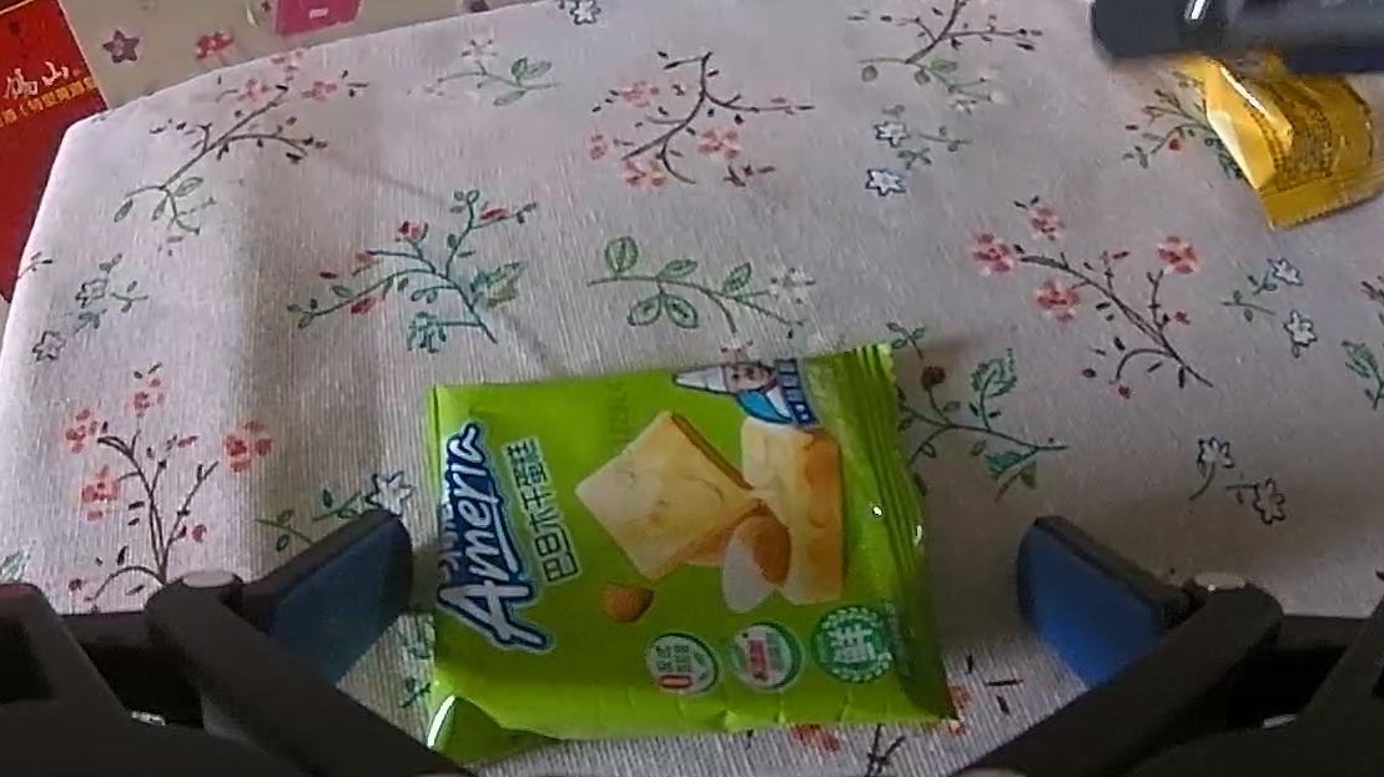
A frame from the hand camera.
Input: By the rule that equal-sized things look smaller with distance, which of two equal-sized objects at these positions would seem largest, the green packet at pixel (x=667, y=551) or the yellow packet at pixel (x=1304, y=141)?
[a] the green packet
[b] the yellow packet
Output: a
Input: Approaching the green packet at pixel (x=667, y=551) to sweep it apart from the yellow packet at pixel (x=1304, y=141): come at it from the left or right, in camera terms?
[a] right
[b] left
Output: a
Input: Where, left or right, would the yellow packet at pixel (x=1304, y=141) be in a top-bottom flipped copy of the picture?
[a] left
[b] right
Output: b
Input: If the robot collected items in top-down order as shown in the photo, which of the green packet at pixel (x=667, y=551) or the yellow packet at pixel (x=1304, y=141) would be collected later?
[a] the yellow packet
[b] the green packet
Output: b
